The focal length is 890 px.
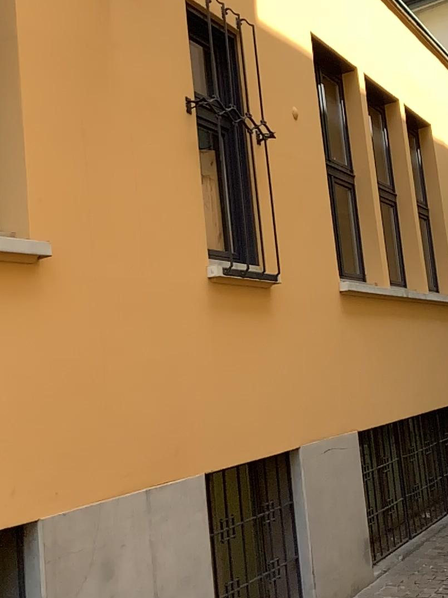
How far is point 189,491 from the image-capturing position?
4434 millimetres

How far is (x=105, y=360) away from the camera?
4.05 m

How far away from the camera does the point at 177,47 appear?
4.89m

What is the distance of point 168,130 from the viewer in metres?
4.73

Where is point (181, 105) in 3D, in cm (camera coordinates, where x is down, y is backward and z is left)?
(-106, -488, 24)

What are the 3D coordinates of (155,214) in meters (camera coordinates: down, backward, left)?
(-0.43, -4.54, 0.34)

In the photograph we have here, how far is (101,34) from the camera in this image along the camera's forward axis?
433 centimetres

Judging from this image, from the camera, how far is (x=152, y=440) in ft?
14.1

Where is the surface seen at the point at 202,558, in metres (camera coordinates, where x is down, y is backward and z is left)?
(1.26, -4.51, 0.10)

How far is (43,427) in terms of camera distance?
367 centimetres

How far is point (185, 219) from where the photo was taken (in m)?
4.80

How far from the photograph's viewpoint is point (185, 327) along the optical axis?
15.3 ft
